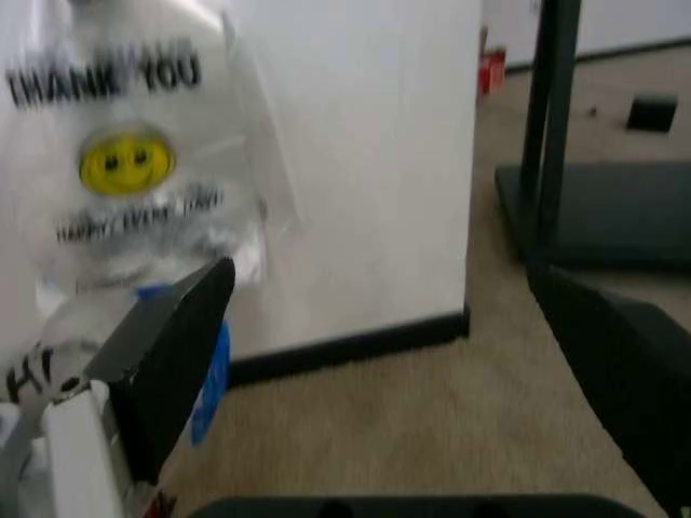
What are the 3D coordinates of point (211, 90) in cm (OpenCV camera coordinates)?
(-17.3, -17.1, 46.2)

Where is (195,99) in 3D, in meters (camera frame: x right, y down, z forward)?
(-0.194, -0.162, 0.465)

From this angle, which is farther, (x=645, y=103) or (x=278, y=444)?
(x=645, y=103)

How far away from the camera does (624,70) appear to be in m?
2.77

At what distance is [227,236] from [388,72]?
0.30 metres

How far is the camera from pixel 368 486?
1.699 ft

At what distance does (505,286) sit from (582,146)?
1.50 meters

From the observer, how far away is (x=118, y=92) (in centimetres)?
44.8

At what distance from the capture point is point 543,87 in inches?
41.64

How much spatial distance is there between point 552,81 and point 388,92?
647 mm

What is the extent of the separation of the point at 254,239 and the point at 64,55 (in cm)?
28.8

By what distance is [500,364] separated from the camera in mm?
663

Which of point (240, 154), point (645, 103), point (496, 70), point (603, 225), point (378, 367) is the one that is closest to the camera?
point (240, 154)

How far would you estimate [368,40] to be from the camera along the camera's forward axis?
1.631ft

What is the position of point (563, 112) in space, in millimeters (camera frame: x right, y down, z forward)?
(590, -297, 919)

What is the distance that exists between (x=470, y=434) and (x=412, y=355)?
0.16 metres

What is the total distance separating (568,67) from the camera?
0.89m

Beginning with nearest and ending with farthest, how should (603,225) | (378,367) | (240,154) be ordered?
(240,154) → (378,367) → (603,225)

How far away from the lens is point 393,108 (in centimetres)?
53.4

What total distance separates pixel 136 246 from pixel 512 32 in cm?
311.2

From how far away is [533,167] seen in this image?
1.15m

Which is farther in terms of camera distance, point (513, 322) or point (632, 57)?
point (632, 57)

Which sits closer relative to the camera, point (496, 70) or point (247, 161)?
point (247, 161)
